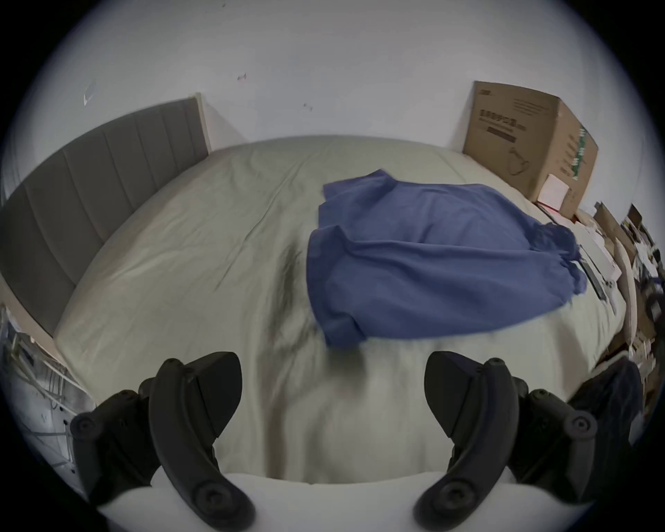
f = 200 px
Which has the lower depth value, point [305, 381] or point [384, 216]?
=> point [305, 381]
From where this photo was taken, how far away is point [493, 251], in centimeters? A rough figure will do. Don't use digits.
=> twenty-four centimetres
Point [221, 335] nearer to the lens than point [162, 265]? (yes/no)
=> yes
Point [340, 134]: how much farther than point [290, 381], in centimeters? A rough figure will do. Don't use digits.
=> seventy-four centimetres
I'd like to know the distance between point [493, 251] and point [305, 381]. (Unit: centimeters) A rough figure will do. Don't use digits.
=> thirty-one centimetres
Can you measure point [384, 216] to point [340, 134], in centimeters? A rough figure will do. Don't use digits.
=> eighty-five centimetres
